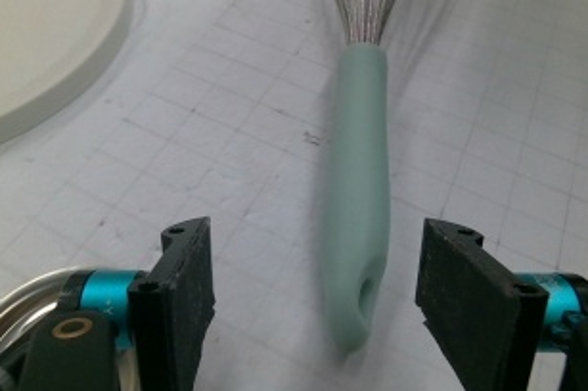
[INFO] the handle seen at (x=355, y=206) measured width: 2.3 cm
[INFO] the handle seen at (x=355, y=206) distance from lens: 14.6 cm
